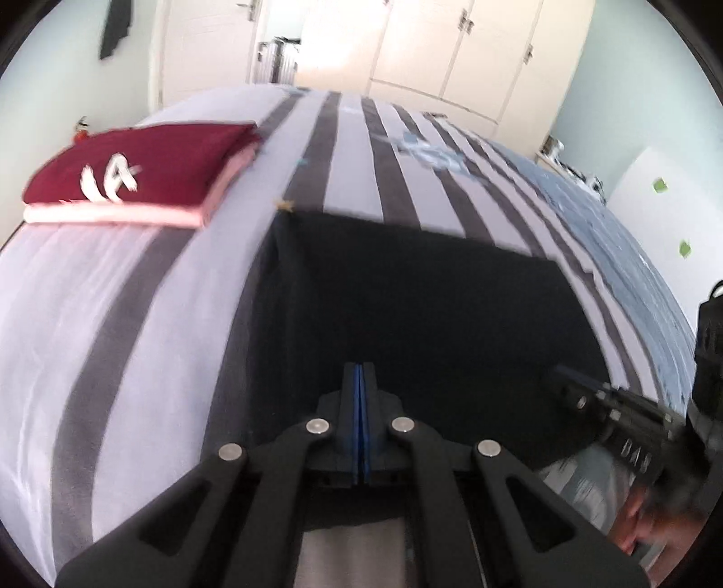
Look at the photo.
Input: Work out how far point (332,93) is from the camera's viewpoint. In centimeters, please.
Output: 66.3 cm or so.
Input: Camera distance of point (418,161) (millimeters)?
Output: Around 383 mm.
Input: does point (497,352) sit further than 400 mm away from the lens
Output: No
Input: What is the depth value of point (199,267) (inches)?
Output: About 6.5 in.
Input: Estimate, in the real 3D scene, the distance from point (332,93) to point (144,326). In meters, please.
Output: Around 0.823 m, point to point.
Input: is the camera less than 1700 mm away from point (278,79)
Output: Yes
